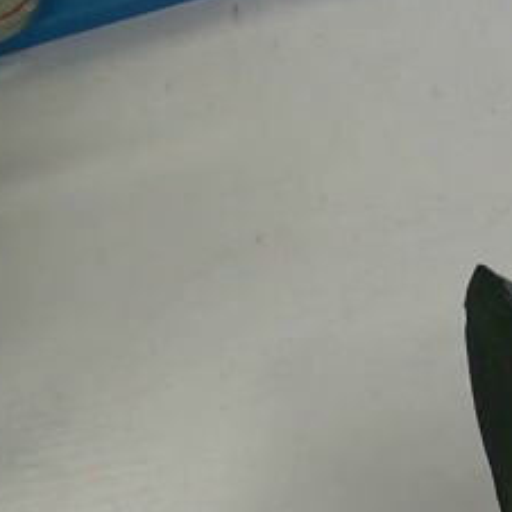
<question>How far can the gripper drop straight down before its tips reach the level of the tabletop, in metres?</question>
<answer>0.159 metres</answer>
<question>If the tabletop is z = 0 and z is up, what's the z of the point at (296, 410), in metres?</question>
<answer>0.000 metres</answer>
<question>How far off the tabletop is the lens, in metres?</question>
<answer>0.290 metres</answer>
